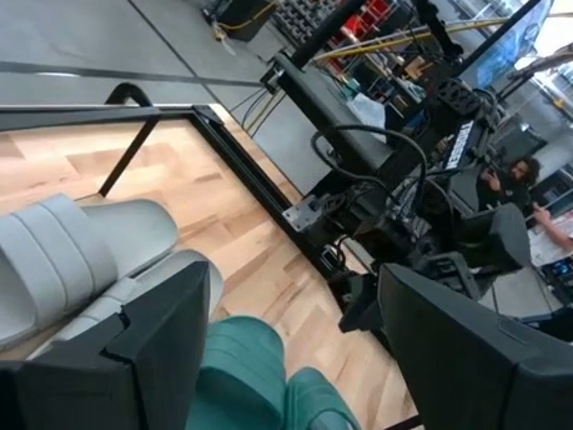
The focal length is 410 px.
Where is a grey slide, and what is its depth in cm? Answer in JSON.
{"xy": [19, 273], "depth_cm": 31.2}
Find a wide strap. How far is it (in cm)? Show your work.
Pixel: (54, 278)
Endpoints: (18, 272), (91, 225)
Size in pixels = √((91 - 18)² + (272 - 225)²) = 87 px
Physical size ≈ 7.1 cm
Depth = focal length × physical size / size in pixels = 410 × 7.1 / 87 = 33.5 cm
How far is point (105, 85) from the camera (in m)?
2.476
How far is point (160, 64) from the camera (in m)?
3.148
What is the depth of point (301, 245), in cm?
82.0
